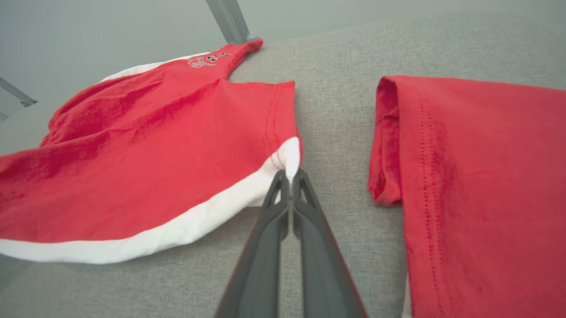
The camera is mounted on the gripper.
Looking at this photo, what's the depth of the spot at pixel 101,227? 7.0 inches
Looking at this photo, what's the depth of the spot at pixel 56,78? 31.0 inches
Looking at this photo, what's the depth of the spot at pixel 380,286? 4.9 inches
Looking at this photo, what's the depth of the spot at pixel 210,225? 5.5 inches
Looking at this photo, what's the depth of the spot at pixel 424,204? 4.8 inches
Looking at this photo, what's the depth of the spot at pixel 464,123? 4.9 inches
